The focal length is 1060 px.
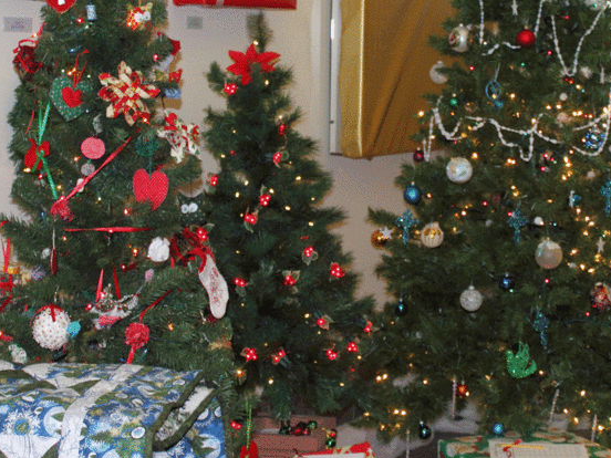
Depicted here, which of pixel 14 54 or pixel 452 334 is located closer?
pixel 14 54

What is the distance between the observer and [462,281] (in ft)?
12.1

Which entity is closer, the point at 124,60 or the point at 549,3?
the point at 124,60

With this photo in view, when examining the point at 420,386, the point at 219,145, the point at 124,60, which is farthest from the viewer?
the point at 420,386

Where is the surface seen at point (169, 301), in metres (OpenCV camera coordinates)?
(-0.31, 0.17, 2.51)

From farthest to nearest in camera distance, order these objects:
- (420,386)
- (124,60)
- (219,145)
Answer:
(420,386) → (219,145) → (124,60)

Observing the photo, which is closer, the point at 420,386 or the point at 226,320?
the point at 226,320

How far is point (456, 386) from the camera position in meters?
3.80

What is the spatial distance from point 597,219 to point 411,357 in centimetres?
82

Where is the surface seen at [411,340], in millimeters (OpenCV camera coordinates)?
(377, 396, 3799)

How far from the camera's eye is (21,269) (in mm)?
2568

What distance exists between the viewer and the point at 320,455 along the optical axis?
3.03 m

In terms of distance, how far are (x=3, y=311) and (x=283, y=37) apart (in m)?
1.80

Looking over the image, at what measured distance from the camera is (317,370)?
3.34 meters

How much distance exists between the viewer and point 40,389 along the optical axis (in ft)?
6.52

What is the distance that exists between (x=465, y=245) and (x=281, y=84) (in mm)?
911

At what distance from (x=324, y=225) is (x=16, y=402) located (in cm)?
155

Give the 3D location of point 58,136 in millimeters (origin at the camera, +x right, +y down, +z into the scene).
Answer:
(-558, -210, 2435)

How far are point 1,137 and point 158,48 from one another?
0.63 metres

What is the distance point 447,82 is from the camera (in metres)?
3.78

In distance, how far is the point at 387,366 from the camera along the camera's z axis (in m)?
3.86

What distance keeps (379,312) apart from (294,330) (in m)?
0.69

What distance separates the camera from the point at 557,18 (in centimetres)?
362
